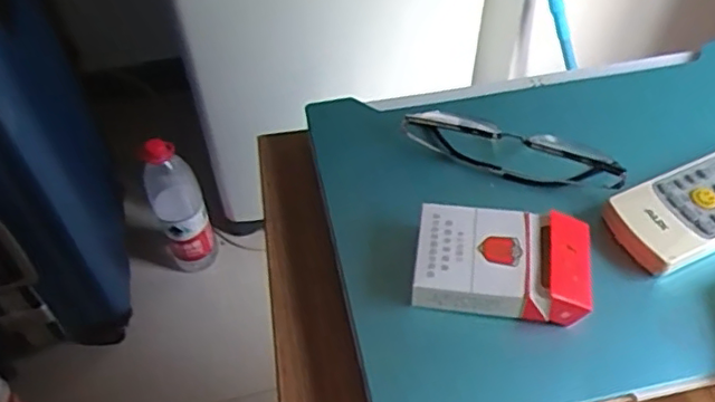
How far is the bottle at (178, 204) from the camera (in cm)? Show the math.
Opposite edges: (154, 137), (201, 269)
Actual size: about 25.9 cm
Size in the image = sqrt((201 - 154)^2 + (269 - 137)^2) = 140 px
Focal length: about 660 px
Depth = focal length * actual size / size in the image = 660 * 25.9 / 140 = 122.1 cm
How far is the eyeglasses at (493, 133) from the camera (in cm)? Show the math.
Opposite edges: (404, 130), (626, 178)
Actual size: about 15.0 cm
Size in the image = sqrt((626 - 404)^2 + (178 - 130)^2) = 227 px
Depth = focal length * actual size / size in the image = 660 * 15.0 / 227 = 43.6 cm
